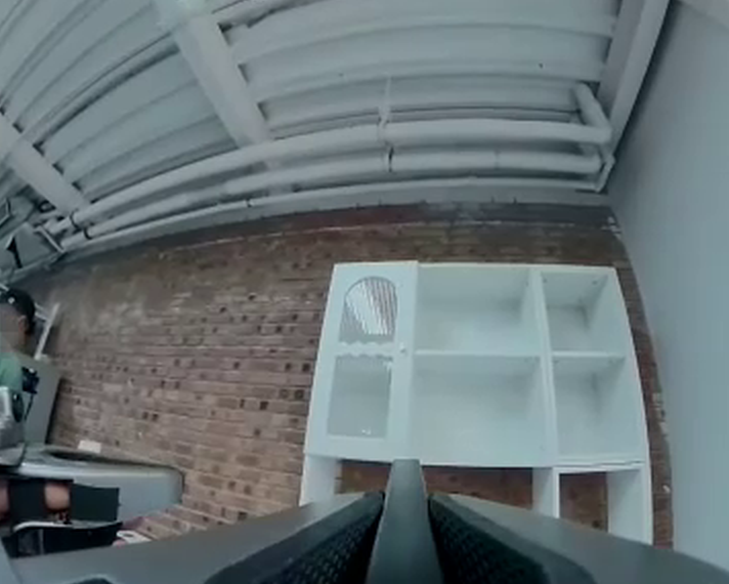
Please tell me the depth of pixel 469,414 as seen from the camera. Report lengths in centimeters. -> Close to 98.1 cm.
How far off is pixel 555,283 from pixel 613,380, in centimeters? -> Best guess: 39.3 cm.
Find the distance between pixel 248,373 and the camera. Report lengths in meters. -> Maybe 1.383 m.
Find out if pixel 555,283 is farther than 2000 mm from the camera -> no
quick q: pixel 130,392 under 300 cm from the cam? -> yes
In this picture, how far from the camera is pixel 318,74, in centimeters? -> The camera is 149.3 cm from pixel 318,74.
